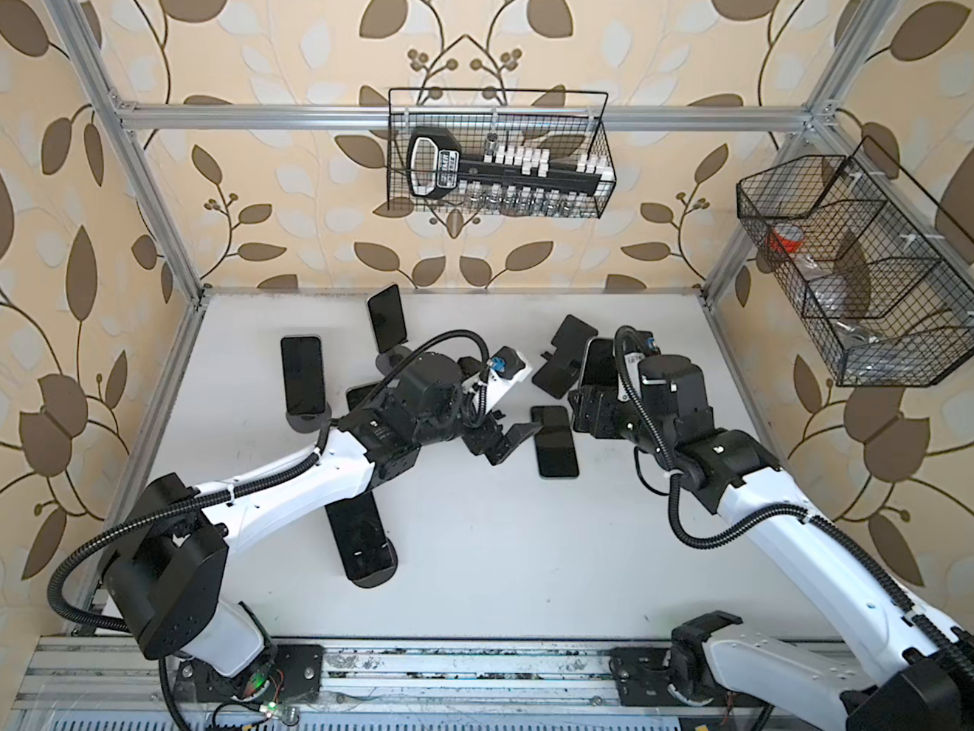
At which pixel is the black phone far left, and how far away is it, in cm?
(305, 385), 94.8 cm
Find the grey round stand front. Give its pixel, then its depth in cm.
(375, 578), 78.7 cm
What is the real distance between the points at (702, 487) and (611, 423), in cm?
17.2
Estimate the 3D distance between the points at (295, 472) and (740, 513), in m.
0.430
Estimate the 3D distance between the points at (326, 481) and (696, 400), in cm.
40.7
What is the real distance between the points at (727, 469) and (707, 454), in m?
0.023
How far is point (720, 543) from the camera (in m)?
0.498
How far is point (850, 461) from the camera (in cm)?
87.7
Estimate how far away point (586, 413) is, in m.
0.728
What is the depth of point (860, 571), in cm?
45.1
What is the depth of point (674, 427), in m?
0.592
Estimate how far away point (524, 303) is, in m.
1.216
